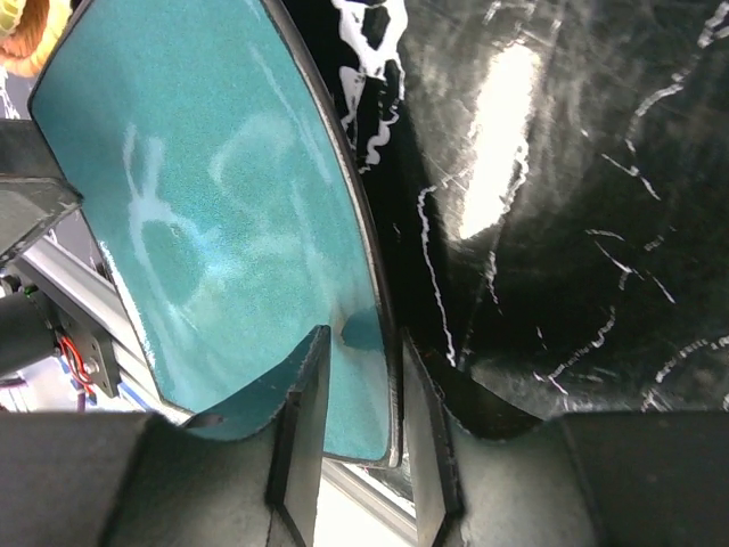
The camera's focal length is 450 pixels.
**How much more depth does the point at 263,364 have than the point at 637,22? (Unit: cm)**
10.4

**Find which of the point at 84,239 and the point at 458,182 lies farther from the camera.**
point at 84,239

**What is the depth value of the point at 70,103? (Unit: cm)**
19.1

